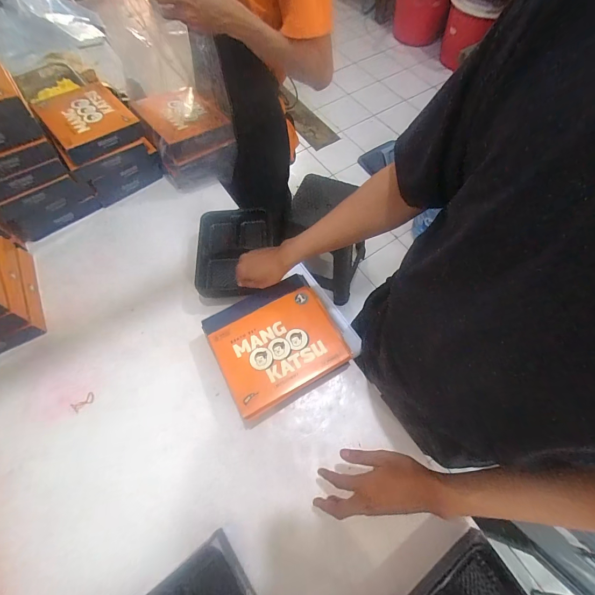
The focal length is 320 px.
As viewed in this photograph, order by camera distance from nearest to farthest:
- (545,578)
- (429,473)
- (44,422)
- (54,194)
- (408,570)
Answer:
(429,473), (408,570), (44,422), (54,194), (545,578)

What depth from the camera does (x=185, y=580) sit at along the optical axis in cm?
51.9

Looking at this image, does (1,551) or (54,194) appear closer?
(1,551)

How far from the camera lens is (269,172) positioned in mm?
977

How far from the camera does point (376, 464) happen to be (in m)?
0.461

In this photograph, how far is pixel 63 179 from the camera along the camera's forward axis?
76.4cm

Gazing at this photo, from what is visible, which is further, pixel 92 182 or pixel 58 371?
pixel 92 182

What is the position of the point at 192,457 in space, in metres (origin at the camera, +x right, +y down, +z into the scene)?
(-0.183, 0.280, 0.588)

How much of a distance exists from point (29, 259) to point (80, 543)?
606mm

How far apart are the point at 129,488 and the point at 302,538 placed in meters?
0.300

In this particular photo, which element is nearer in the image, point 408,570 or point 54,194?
point 408,570

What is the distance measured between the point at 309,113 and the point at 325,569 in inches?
91.73

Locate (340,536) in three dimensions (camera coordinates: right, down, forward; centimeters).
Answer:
(7.3, 39.4, 54.4)

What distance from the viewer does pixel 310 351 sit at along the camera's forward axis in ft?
1.996

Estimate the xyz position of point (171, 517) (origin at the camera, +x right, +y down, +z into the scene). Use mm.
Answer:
(-203, 356, 546)

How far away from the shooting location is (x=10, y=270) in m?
0.699

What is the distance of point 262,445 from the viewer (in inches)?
23.89

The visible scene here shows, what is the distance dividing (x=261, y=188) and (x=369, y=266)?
0.798 metres

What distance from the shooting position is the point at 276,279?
60.7 centimetres

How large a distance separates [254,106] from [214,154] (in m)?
0.162

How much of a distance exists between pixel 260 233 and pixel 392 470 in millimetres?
580

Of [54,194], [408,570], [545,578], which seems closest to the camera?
[408,570]

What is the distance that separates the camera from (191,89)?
33.07 inches
